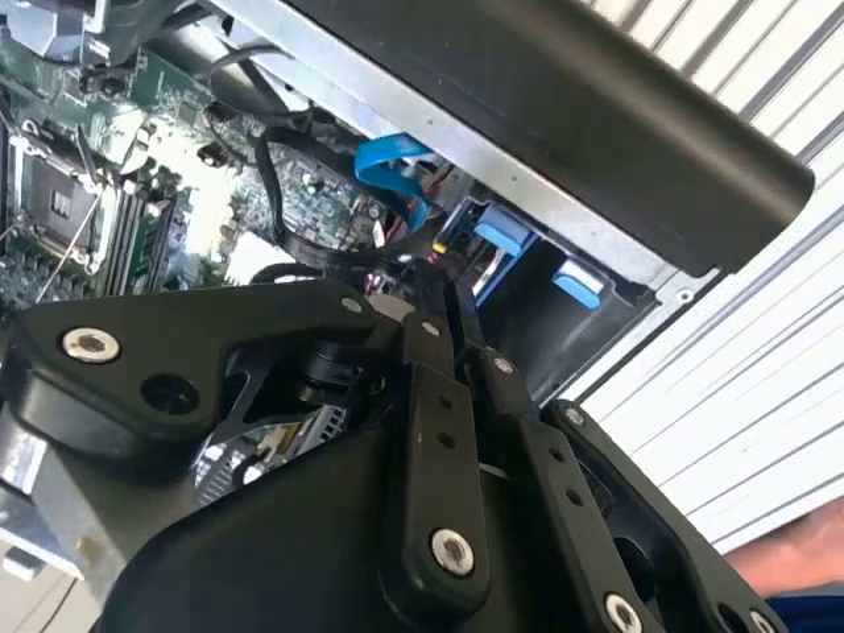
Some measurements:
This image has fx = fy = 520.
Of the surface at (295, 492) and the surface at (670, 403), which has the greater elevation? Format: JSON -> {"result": "surface at (295, 492)"}
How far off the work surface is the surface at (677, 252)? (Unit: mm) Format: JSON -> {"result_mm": 164}
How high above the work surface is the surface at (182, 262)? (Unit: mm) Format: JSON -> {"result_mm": 20}
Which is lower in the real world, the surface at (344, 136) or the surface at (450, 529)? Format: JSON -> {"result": "surface at (344, 136)"}
